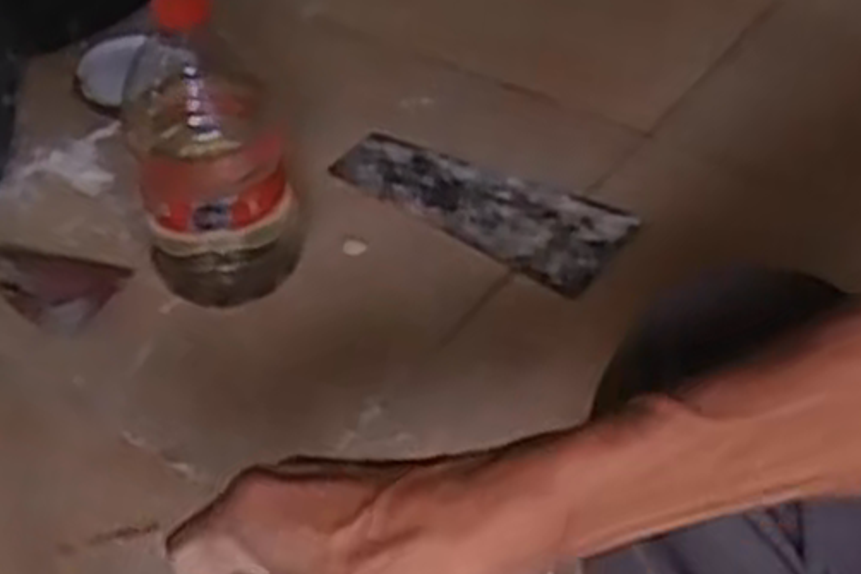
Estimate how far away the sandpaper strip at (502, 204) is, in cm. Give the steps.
Opposite edges: (329, 167), (611, 260)
Real size ≈ 19.7 cm
Size in the image = √((611 − 329)² + (260 − 167)²) = 297 px
Focal length ≈ 1370 px
Distance = focal length × real size / size in the image = 1370 × 19.7 / 297 = 90.9 cm
